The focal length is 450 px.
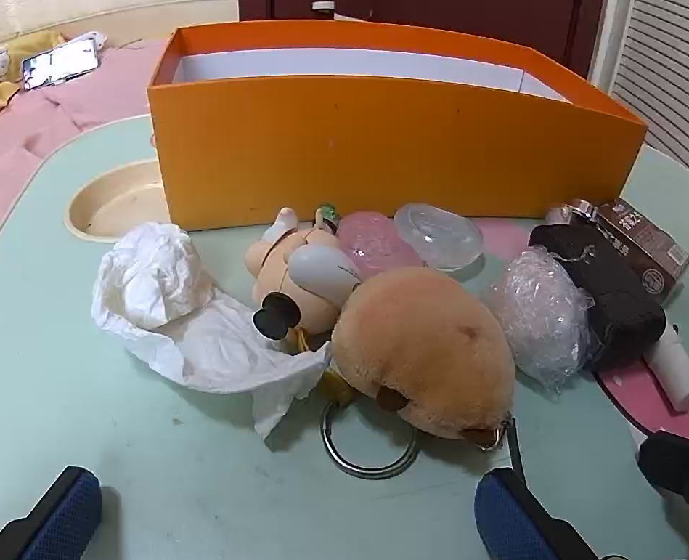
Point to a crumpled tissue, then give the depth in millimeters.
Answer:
(172,294), 120 millimeters

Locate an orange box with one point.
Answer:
(390, 148)

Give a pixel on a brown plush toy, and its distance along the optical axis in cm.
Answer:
[425,344], 10.2 cm

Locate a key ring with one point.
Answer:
(369,447)

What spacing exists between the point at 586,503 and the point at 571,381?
44mm

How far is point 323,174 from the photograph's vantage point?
0.530 ft

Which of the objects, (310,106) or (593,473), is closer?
(593,473)

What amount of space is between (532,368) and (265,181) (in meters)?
0.111

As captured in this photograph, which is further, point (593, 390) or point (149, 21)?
point (149, 21)

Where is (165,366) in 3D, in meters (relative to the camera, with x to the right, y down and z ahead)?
(-0.046, 0.022, 0.108)

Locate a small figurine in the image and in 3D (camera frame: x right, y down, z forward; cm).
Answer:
[295, 279], at (-1.4, 0.0, 12.5)

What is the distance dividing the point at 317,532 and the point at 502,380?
0.058 m

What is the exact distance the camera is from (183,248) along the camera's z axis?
0.127 m

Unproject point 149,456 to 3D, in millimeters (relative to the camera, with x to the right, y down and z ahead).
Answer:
(-50, 45, 100)

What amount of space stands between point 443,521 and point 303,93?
13.1 centimetres

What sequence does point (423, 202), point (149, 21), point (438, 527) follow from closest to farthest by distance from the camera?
point (438, 527) → point (423, 202) → point (149, 21)

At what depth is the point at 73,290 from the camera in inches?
5.58

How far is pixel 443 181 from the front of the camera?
17.6cm

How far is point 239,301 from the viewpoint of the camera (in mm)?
140

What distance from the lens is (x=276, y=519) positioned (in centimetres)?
9.3

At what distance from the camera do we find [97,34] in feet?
2.364

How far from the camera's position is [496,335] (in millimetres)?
111
